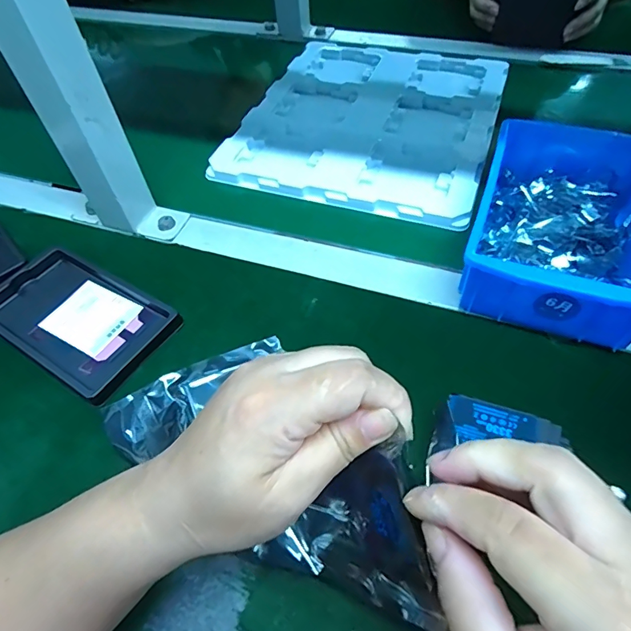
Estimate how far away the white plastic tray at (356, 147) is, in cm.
52.4
